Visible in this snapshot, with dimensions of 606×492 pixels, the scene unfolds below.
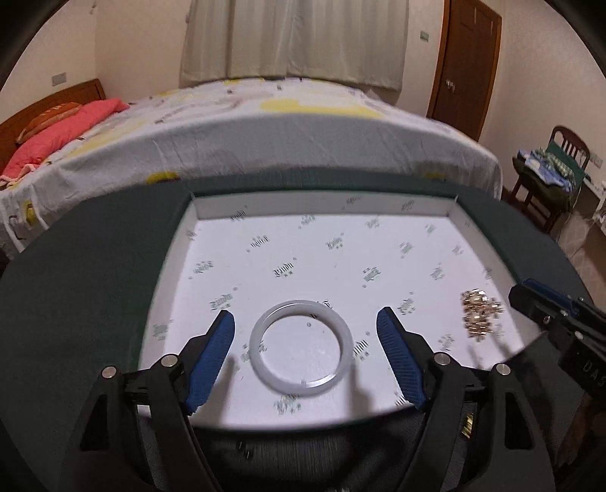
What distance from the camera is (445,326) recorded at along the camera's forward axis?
0.539 ft

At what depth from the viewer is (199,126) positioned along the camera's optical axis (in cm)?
34.2

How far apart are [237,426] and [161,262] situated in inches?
5.18

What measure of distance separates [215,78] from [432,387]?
6.176 ft

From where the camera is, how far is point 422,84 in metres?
1.413

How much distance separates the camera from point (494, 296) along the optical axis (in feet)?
0.612

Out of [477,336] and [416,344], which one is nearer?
[416,344]

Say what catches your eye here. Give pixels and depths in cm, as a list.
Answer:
- shallow printed tray (212, 242): 21.7 cm

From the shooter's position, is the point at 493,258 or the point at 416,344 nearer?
the point at 416,344

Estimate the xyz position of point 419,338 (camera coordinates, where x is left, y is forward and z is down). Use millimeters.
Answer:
(-48, 85, 36)

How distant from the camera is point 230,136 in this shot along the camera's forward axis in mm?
358

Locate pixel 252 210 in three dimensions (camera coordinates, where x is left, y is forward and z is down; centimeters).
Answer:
(5.8, 24.3, -4.6)

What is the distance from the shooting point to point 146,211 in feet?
0.900

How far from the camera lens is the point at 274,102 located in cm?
45.1

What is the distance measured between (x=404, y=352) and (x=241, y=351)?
0.357 feet

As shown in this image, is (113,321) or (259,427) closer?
(259,427)

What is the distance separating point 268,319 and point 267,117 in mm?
348

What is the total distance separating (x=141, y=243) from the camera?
22.3cm
